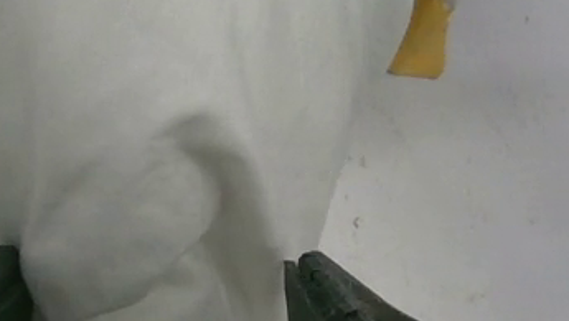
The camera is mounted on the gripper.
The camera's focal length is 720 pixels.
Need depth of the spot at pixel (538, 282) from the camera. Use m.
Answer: Somewhere near 0.465 metres.
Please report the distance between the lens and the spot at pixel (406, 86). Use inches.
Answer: Roughly 17.1 inches.
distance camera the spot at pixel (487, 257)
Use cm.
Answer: 44.4 centimetres.
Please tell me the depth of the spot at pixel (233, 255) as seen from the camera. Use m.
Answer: The camera is 0.147 metres from the spot at pixel (233, 255).
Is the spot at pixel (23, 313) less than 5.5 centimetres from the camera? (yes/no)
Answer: No
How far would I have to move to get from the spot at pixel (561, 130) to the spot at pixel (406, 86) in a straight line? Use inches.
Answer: About 5.3 inches apart.
